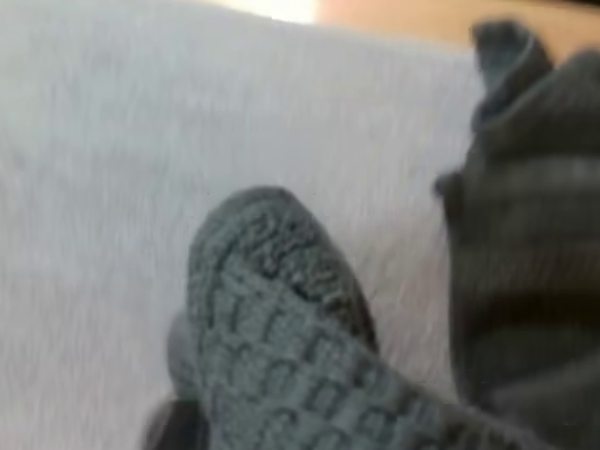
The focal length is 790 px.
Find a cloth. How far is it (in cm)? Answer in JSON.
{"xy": [523, 204], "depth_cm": 42.5}
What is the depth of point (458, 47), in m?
0.51
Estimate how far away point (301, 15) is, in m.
0.55
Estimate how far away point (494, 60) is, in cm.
47.8
